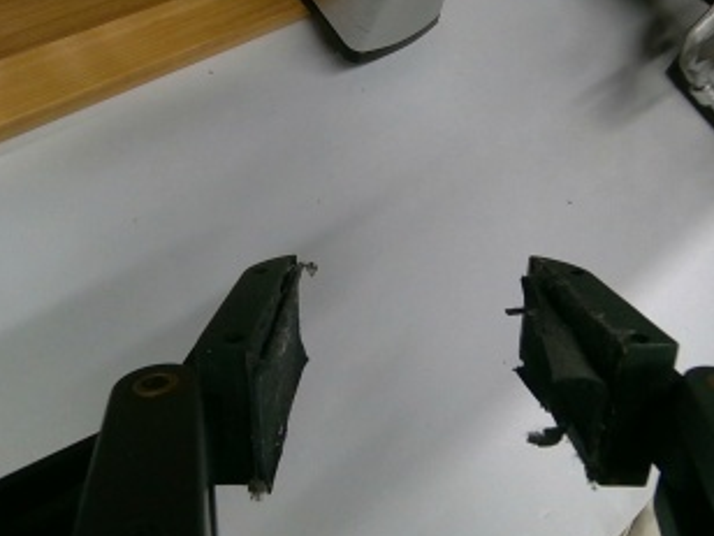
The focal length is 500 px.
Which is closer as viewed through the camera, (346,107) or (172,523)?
(172,523)

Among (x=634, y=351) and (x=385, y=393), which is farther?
(x=385, y=393)

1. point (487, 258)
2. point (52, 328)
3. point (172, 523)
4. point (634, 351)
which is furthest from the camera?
point (487, 258)

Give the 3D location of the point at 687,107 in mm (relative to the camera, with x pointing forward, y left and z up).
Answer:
(266, -179, 87)

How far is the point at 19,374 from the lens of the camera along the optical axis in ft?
0.52

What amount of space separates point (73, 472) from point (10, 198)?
0.440ft

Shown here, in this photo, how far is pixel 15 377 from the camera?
0.16 meters

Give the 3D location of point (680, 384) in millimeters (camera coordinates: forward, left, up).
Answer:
(70, -46, -16)

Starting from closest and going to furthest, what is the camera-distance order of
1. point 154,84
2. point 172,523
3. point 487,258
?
1. point 172,523
2. point 154,84
3. point 487,258

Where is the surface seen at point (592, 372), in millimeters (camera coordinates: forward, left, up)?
(76, -36, -16)

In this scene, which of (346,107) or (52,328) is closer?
(52,328)

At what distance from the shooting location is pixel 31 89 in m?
0.17

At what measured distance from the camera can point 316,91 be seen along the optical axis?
20.5 cm

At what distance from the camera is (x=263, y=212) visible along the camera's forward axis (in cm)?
18.9

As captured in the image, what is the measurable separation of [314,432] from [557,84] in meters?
0.20

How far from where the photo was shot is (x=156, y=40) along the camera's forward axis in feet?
0.60

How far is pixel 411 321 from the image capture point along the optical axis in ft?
0.65

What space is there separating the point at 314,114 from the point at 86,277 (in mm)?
103

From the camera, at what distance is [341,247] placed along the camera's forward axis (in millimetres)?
195

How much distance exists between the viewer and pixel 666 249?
9.50 inches

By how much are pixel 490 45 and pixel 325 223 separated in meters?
0.12

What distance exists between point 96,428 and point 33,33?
0.14m

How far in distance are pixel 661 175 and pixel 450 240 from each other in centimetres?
12.8
